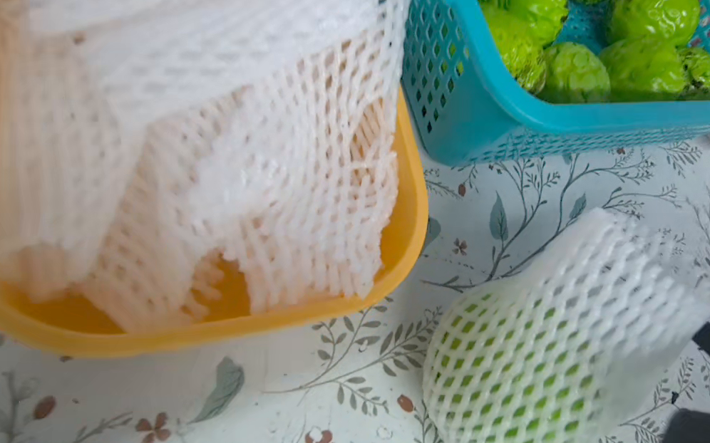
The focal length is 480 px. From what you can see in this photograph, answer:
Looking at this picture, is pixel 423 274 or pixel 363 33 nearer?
pixel 363 33

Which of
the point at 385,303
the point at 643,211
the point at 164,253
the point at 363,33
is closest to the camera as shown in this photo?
the point at 164,253

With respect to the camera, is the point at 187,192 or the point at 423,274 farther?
the point at 423,274

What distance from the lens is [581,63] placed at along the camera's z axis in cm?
29.0

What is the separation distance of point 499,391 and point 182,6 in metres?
0.18

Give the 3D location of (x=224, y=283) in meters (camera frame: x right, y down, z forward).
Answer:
(-0.050, 0.023, 0.198)

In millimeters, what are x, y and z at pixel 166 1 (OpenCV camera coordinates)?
(-63, -71, 175)

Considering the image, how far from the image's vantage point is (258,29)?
174 millimetres

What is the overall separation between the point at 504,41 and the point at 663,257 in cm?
14.8

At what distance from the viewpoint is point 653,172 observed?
14.39 inches

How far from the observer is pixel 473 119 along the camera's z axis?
239 millimetres

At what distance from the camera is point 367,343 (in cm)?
24.0

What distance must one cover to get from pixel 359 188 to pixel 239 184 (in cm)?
5.0

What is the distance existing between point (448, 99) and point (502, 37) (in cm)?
5.4

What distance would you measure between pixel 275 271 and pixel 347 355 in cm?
8.1

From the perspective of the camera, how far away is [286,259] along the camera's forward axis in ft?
0.57

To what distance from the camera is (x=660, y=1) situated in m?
0.35

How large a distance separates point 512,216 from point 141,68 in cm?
22.1

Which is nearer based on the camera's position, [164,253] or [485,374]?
[164,253]

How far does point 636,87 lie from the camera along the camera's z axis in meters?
0.31

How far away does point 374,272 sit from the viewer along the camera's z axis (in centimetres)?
18.3

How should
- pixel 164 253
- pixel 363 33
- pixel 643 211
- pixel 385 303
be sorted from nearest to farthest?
pixel 164 253, pixel 363 33, pixel 385 303, pixel 643 211

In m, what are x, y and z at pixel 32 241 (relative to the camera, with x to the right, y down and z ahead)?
(-0.091, 0.006, 0.152)
